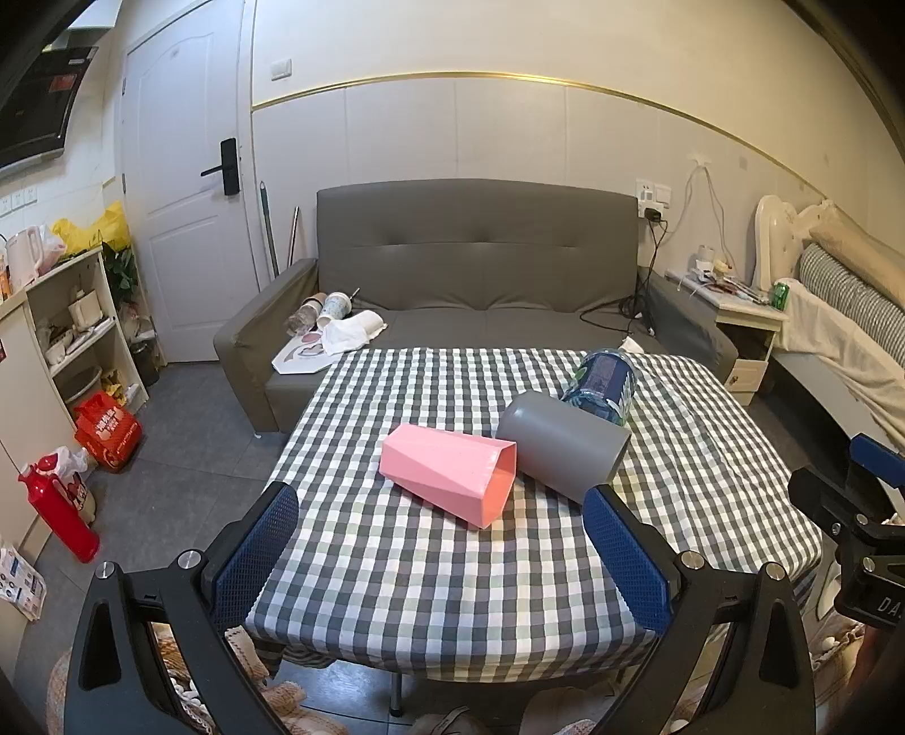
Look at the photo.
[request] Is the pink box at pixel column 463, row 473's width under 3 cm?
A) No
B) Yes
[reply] A) No
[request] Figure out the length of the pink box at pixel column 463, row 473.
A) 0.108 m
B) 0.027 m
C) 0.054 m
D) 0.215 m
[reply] A) 0.108 m
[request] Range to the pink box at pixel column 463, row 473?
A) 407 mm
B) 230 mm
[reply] B) 230 mm
